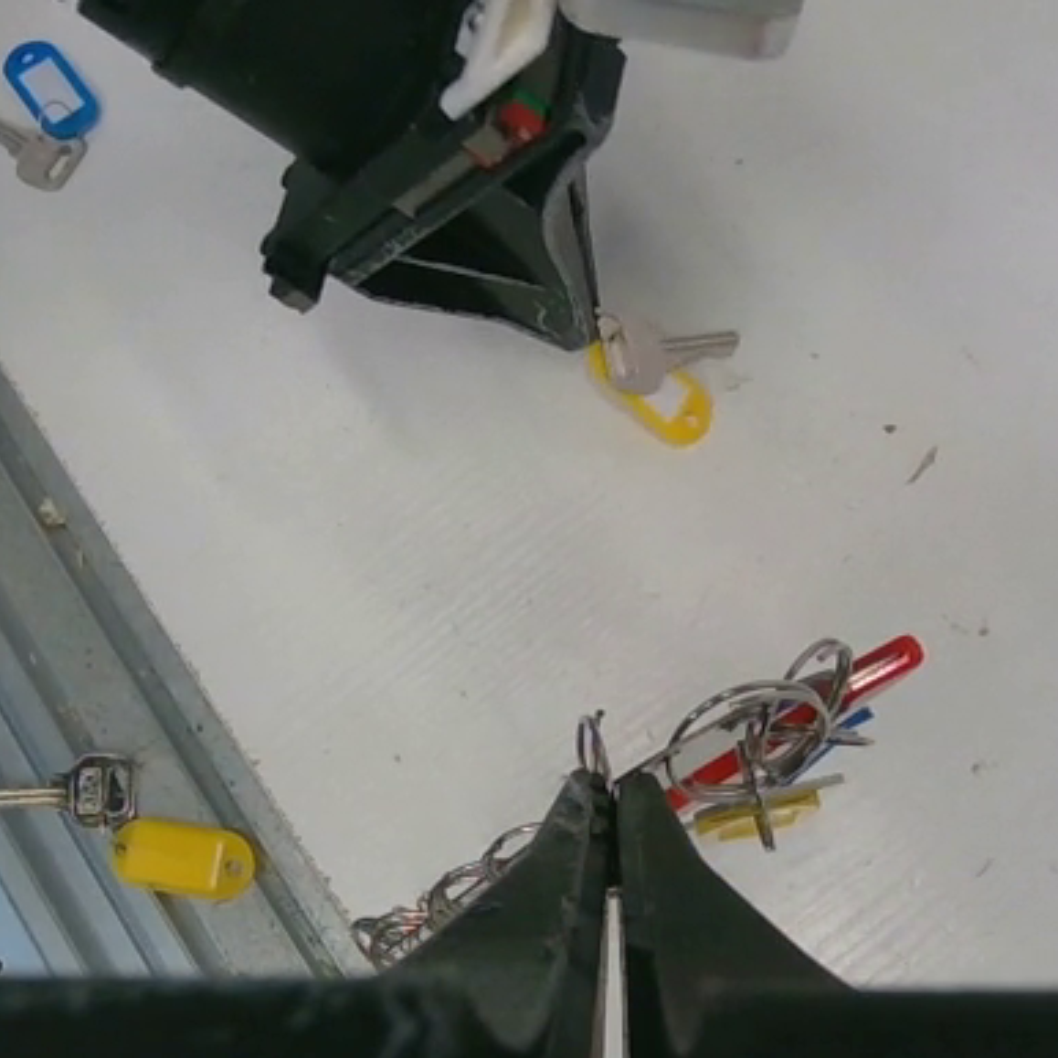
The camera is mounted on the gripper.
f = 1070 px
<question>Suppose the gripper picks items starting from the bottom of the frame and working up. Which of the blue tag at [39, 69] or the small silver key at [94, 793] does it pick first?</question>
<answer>The small silver key.</answer>
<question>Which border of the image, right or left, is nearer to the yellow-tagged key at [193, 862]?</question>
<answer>Left.</answer>
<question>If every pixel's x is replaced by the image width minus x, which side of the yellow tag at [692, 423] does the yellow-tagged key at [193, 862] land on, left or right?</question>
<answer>Right.</answer>
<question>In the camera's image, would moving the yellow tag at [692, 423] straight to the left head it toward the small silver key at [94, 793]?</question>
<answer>Yes.</answer>
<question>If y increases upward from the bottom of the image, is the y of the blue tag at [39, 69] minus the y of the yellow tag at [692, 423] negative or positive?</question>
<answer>Positive.</answer>
